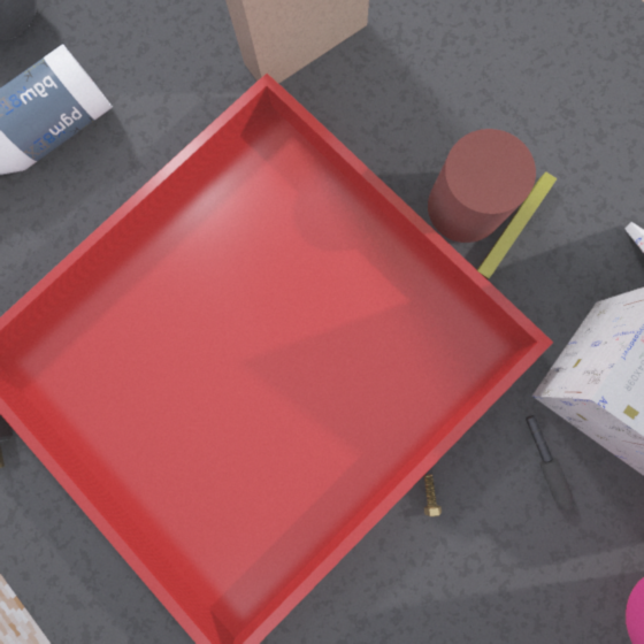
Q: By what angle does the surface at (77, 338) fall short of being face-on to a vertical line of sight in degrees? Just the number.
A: 0
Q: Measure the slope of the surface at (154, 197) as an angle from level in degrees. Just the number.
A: 89
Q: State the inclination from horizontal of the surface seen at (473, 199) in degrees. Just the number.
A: 0
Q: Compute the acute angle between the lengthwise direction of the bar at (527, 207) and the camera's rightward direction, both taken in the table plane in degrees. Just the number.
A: 55
